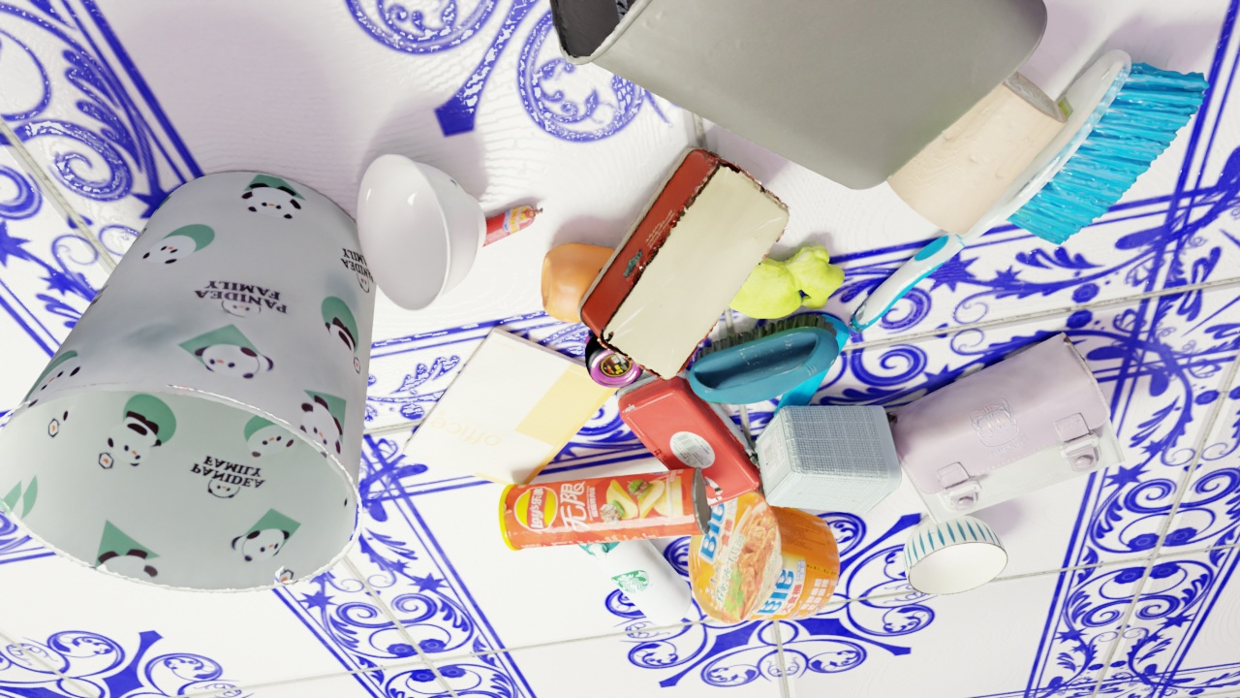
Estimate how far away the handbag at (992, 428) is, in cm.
89.7
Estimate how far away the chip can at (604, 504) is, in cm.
92.4
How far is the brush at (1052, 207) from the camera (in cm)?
72.8
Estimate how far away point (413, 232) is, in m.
0.656
